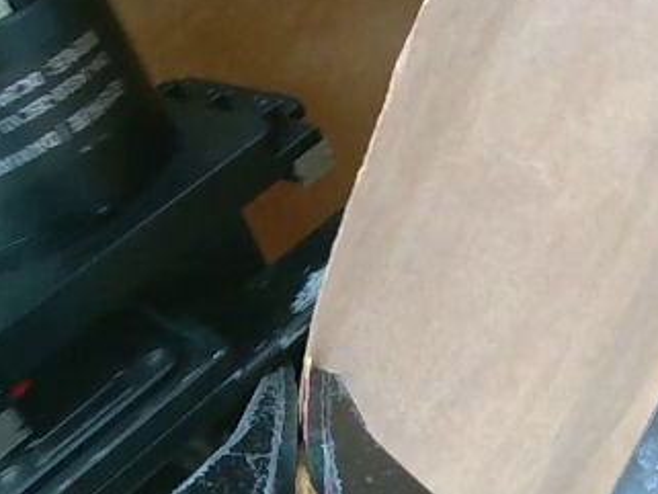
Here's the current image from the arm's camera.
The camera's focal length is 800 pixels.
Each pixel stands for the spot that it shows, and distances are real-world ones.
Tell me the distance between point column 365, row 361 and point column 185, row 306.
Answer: 3.7 centimetres
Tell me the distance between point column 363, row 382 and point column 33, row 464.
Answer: 6.5 centimetres
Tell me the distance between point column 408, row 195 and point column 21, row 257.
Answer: 7.4 centimetres
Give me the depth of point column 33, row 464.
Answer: 13.0 centimetres
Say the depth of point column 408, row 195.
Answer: 16.0 centimetres
